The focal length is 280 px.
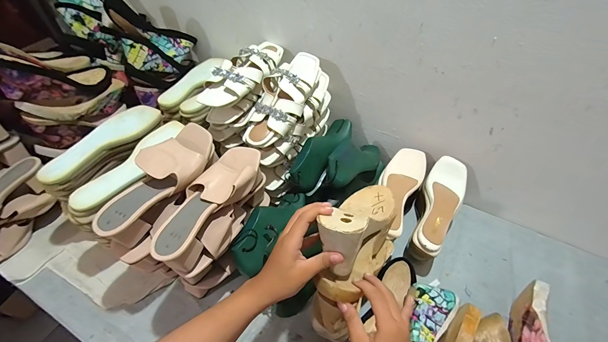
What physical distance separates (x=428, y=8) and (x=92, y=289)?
0.84m

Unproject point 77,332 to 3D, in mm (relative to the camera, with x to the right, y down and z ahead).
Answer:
(-413, 293, 518)

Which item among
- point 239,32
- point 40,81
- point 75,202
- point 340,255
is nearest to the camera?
point 340,255

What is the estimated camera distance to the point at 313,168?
0.65 m

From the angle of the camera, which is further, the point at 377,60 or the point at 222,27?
the point at 222,27

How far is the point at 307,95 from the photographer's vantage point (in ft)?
2.01

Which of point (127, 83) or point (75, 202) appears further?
point (127, 83)

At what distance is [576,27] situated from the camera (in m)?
0.43

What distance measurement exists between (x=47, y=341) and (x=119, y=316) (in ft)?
3.17

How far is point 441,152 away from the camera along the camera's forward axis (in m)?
0.67

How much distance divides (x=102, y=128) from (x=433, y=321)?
2.434ft

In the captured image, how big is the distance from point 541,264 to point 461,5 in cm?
59.3

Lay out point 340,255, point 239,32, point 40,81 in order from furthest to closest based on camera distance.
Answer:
point 239,32, point 40,81, point 340,255

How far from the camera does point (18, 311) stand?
1.14 meters

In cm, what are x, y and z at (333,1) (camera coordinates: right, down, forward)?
(5.8, -34.1, 57.2)

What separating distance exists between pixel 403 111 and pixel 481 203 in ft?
1.04

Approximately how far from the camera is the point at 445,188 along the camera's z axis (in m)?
0.65

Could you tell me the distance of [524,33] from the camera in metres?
0.46

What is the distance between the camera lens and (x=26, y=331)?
117.5 cm

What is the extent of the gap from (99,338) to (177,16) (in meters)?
0.80

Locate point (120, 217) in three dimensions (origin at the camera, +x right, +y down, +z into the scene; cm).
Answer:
(-28.0, 7.1, 43.5)

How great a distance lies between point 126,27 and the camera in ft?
2.31
